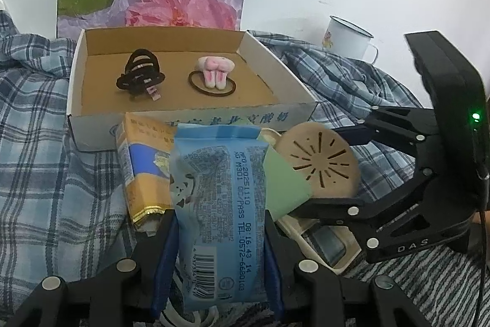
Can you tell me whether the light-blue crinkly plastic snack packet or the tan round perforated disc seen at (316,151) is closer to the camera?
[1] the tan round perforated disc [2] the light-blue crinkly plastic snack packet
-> [2]
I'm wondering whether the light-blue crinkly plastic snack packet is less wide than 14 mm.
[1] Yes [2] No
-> [2]
